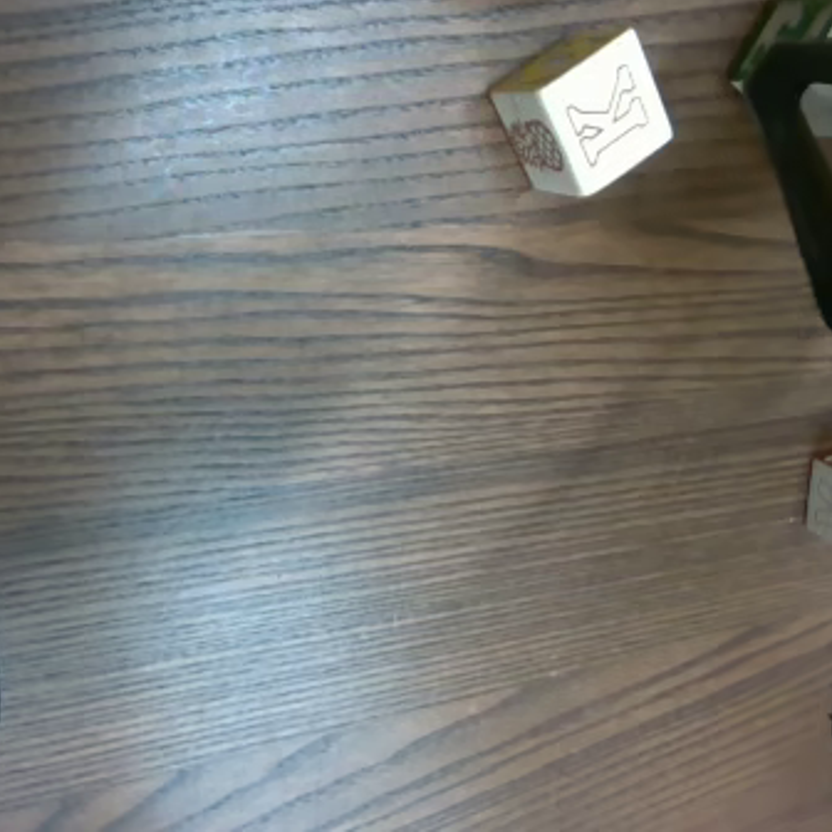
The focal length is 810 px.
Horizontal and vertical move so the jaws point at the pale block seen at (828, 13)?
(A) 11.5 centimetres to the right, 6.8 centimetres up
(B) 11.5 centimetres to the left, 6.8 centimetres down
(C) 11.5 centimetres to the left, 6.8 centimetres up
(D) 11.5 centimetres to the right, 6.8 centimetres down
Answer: A
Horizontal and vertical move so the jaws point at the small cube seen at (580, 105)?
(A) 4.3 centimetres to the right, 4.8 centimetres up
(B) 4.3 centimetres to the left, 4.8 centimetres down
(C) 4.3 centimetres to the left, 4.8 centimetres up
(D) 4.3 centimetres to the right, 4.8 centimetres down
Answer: A
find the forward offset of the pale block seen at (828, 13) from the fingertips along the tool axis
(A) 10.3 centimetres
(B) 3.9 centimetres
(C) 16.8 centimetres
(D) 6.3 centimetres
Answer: C
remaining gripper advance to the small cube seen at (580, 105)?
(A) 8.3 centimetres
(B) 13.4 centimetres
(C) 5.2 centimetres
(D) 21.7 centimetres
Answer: B
